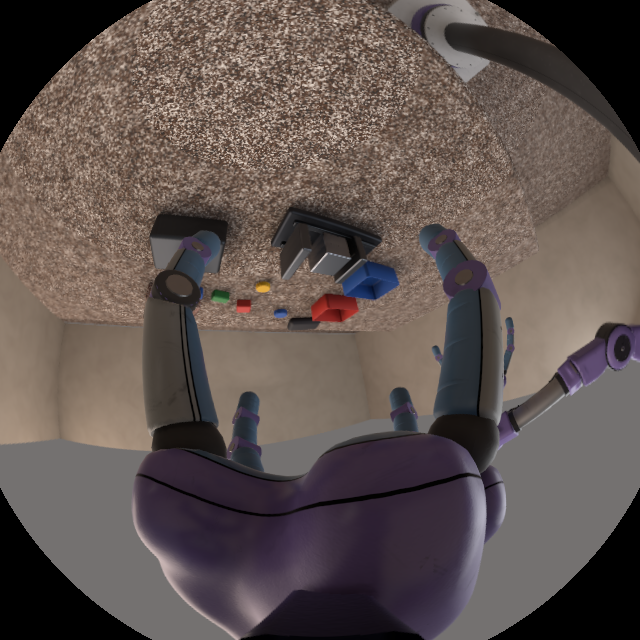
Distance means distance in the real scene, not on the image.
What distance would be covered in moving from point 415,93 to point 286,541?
387mm

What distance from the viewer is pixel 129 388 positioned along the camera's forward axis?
6.576 ft

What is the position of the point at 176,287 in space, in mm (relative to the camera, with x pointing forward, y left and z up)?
(73, 57, 13)

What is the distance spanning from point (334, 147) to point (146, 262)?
45.7 cm

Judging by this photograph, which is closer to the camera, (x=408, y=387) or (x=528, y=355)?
(x=528, y=355)

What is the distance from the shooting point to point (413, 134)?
22.2cm

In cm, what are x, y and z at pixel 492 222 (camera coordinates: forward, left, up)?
(41.4, -46.4, 26.2)

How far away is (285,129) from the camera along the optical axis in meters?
0.21

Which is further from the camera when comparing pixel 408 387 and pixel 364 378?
pixel 364 378

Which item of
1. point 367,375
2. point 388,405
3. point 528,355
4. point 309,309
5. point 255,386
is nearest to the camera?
point 309,309

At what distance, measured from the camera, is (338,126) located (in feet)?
0.70

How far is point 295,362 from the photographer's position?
3434 millimetres

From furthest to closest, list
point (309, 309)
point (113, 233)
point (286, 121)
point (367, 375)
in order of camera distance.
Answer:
point (367, 375) > point (309, 309) > point (113, 233) > point (286, 121)

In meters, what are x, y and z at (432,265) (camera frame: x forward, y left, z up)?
(0.611, -0.355, 0.172)

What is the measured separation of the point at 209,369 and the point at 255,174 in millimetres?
2983

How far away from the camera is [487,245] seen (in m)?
0.52

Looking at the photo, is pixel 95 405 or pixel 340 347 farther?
pixel 340 347

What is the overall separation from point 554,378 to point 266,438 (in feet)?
10.45

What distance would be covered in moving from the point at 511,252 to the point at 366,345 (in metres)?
3.50

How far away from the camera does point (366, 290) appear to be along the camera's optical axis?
2.170 ft

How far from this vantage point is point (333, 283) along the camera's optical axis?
0.64 m

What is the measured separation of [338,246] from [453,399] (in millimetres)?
364

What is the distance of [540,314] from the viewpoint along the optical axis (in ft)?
4.87
